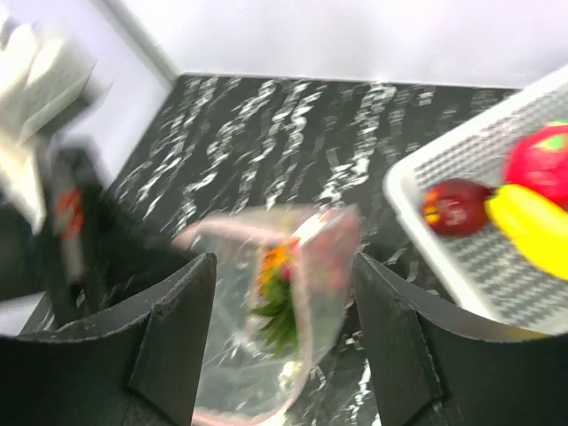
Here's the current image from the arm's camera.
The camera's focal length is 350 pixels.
What is the distance between the camera and point (546, 248)? I need it in meters. about 0.370 m
camera to point (482, 165) distance pls
I need it in meters. about 0.466 m
Point (396, 161) — depth? I need it in meters. about 0.548 m
